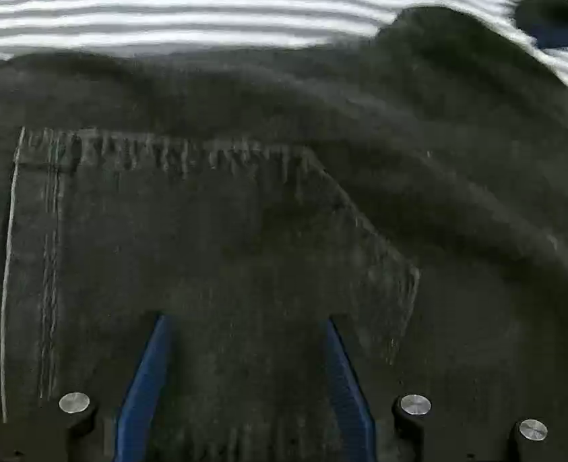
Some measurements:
The distance from the camera to the spot at pixel (x=199, y=378) is 4 inches.
In the real scene, the spot at pixel (x=166, y=268) and the spot at pixel (x=29, y=229) are separated by 2 inches, point to point.
The distance from the camera to the spot at pixel (x=342, y=292) is 5 inches.
The spot at pixel (x=490, y=184) is at a depth of 7 inches.
From the lens, the spot at pixel (x=29, y=229) is about 5 inches away.
The spot at pixel (x=552, y=398) sits 5 inches from the camera.
